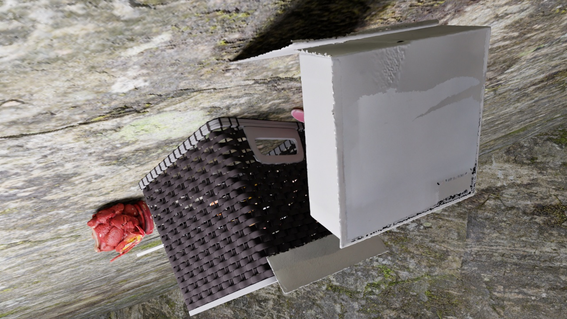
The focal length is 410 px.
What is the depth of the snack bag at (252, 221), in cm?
122.4
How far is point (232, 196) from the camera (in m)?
0.993
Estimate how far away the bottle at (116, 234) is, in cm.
77.3
